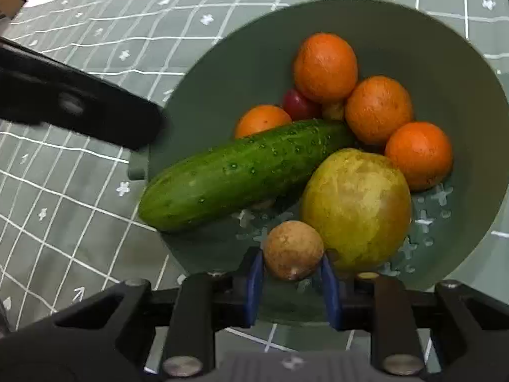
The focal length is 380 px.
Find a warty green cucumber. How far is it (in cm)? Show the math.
Location: (244, 172)
Edges: (233, 139), (255, 204)
Span in pixels = sqrt((255 - 233)**2 + (204 - 139)**2) = 69 px
Actual span ~ 3.5 cm
Distance from the camera = focal length * actual span / span in pixels = 380 * 3.5 / 69 = 19.3 cm
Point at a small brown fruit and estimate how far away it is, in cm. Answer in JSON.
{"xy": [293, 250], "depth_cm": 13.8}
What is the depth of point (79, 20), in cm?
47.7
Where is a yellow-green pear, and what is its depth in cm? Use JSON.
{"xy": [357, 210], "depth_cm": 18.3}
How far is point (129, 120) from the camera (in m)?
0.11
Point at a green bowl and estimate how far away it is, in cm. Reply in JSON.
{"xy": [475, 72], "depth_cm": 18.7}
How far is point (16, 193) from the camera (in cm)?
34.0
